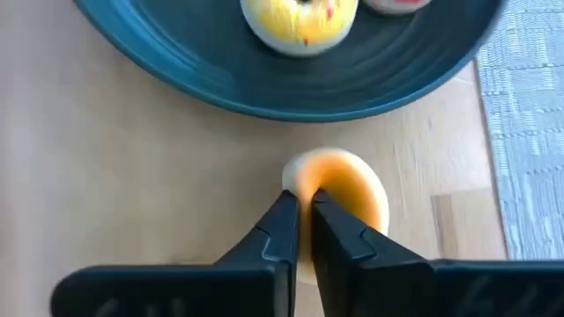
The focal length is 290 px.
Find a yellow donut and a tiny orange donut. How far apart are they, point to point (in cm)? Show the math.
Yellow donut: pixel (300, 26), depth ≈ 10.5 cm
Tiny orange donut: pixel (328, 168), depth ≈ 10.7 cm
Difference across the image ≈ 5.3 cm
Depth difference = 10.7 - 10.5 = 0.2 cm
Total distance = sqrt(difference across the image^2 + depth difference^2) = sqrt(5.3^2 + 0.2^2) = 5.3 cm
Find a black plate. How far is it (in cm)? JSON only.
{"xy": [189, 40], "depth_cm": 11.7}
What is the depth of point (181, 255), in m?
0.115
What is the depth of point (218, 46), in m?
0.120
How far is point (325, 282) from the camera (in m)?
0.082
